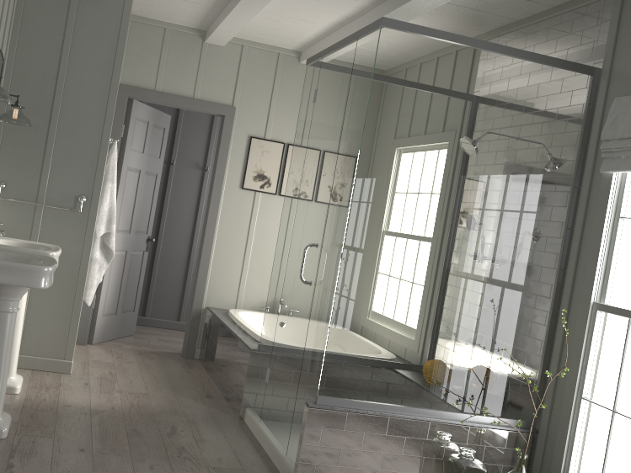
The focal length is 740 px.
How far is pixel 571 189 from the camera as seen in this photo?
4.01m

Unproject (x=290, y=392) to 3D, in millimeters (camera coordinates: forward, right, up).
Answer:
(4058, -140, -846)

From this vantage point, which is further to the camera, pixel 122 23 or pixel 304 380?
pixel 122 23

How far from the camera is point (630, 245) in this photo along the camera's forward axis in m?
3.65

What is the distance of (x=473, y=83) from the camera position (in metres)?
3.80

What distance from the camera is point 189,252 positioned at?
760cm

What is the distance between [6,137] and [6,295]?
1.69 meters

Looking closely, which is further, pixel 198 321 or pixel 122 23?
pixel 198 321

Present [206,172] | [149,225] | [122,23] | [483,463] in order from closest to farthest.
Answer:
[483,463] → [122,23] → [149,225] → [206,172]

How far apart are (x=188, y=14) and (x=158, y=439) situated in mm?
3337

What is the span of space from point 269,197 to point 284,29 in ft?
4.80

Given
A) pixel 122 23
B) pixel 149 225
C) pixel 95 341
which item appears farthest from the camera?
pixel 149 225

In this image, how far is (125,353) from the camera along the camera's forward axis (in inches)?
239

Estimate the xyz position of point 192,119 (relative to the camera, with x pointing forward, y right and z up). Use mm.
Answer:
(7522, -1256, 1196)

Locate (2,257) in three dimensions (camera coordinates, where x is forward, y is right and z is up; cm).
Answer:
(383, -166, -11)

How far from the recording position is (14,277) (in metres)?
3.42

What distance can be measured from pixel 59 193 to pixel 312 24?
2.24 meters

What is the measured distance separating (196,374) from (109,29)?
2678 millimetres

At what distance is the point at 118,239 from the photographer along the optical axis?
20.6ft

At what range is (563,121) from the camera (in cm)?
397

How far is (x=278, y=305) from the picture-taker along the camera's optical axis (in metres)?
4.53

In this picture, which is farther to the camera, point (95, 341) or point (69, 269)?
point (95, 341)

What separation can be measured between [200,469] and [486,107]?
7.62 ft
